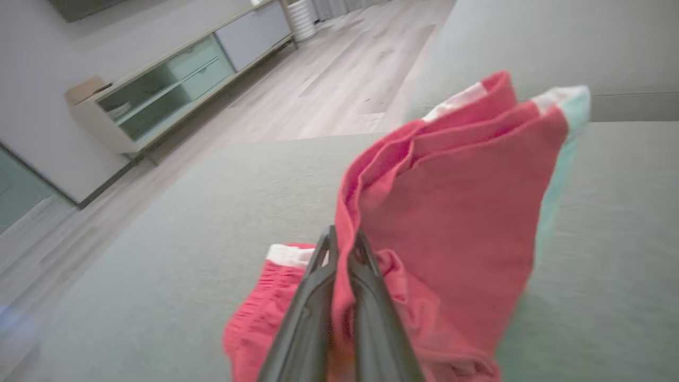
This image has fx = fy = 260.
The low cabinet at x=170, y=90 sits 1.84 metres from the camera.
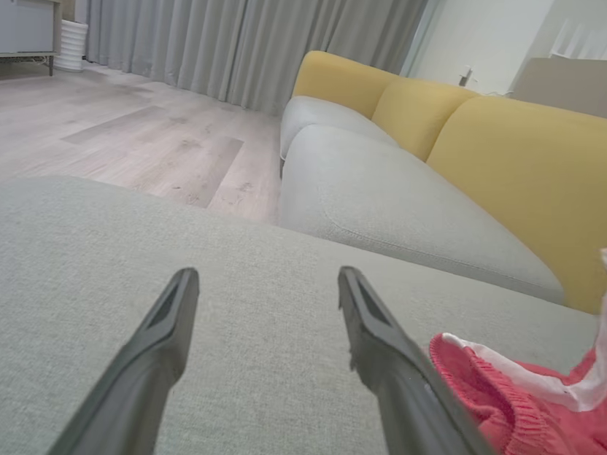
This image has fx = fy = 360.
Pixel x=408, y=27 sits 3.48 metres from the camera.
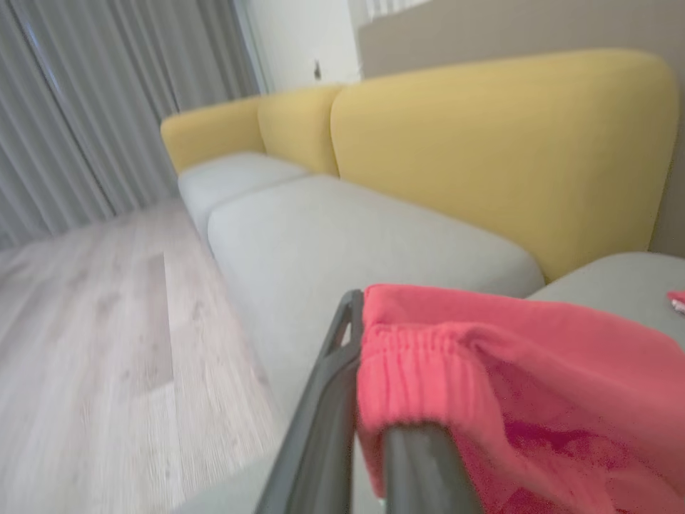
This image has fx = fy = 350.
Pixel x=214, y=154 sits 2.53 metres from the camera.
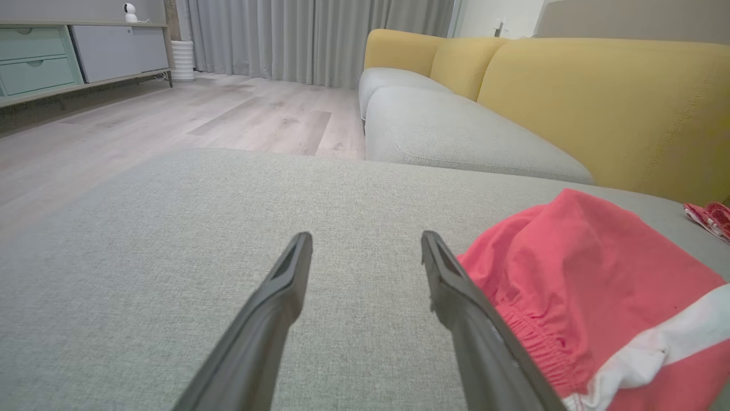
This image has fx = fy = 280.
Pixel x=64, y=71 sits 1.47 metres from the camera.
